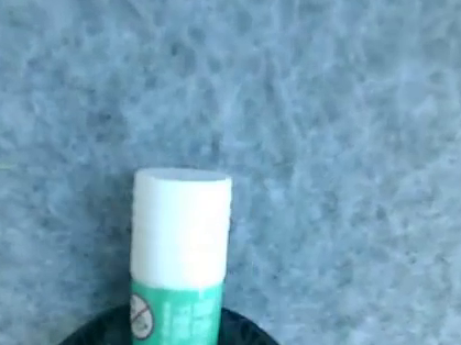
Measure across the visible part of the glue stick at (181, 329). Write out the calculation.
True size ≈ 1.8 cm
Edges: (131, 328), (217, 331)
Apparent size = sqrt((217 - 131)^2 + (331 - 328)^2) = 86 px
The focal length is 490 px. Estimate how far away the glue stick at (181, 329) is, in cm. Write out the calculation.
Depth = focal length * true size / apparent size = 490 * 1.8 / 86 = 10.3 cm
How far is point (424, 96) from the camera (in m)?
0.10
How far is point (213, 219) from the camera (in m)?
0.10
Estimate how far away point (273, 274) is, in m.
0.12
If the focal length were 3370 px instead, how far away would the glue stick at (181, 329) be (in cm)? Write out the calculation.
Depth = focal length * true size / apparent size = 3370 * 1.8 / 86 = 70.5 cm
